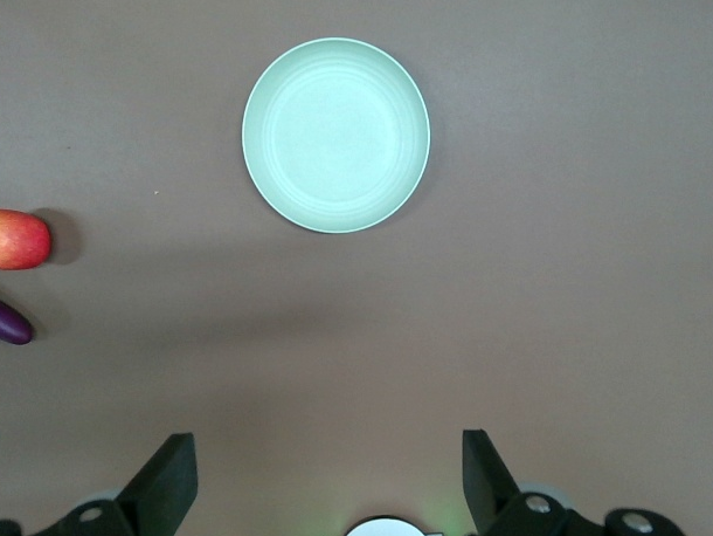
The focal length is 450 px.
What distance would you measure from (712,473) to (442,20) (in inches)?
29.49

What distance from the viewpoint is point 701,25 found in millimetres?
531

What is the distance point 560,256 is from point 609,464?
332 millimetres

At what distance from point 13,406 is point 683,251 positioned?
0.961 m

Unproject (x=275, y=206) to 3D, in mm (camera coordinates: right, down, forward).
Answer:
(-101, -76, 566)

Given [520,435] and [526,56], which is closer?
[526,56]

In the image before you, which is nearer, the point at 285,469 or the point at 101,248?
the point at 101,248

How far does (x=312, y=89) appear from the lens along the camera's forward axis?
54.8cm

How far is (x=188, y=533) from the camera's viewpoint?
0.697 metres

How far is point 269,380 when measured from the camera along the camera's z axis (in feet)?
2.097

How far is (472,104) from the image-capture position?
0.554 m

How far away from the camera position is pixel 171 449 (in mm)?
134

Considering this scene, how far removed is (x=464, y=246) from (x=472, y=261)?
2.4 centimetres

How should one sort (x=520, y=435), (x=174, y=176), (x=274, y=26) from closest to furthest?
(x=274, y=26) < (x=174, y=176) < (x=520, y=435)

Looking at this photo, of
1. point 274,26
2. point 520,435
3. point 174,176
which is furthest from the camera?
point 520,435

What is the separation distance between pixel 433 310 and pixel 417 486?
0.913ft

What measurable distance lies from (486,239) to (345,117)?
0.238m

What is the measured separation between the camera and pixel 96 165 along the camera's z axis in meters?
0.577

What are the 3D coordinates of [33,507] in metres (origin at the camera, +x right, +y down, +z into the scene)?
(-0.497, 0.368, 0.689)

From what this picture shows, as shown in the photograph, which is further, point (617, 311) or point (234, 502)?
point (234, 502)

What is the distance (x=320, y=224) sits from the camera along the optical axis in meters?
0.574

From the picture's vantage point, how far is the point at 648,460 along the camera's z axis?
0.661 meters

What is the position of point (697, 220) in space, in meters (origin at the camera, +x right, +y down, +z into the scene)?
(0.444, -0.062, 0.581)
